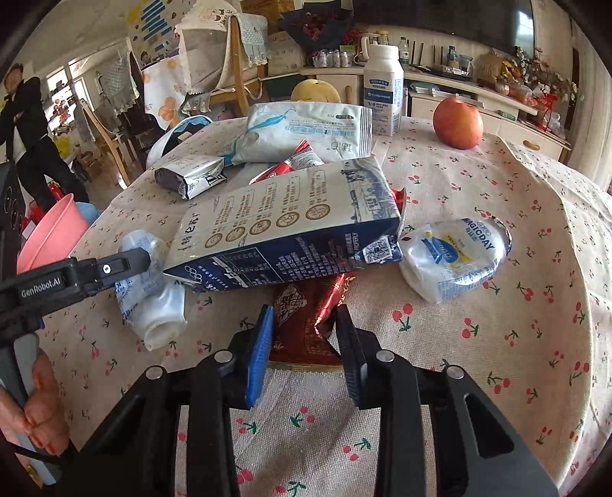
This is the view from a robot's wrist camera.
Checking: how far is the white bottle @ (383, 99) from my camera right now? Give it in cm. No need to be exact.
25 cm
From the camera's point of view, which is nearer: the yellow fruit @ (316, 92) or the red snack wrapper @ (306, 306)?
the red snack wrapper
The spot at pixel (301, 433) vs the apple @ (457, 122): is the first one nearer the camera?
yep
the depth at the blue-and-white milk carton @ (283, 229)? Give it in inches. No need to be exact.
4 in
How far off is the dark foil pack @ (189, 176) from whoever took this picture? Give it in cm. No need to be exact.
22 cm
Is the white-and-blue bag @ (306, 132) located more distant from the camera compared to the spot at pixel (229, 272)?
yep
